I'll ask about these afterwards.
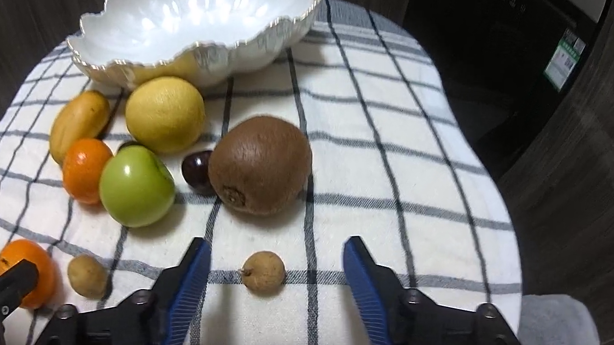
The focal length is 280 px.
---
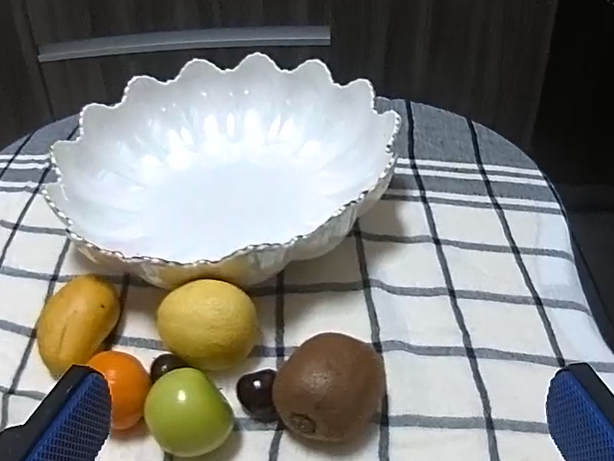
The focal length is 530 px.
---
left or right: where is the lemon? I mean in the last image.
Left
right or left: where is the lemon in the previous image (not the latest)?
Left
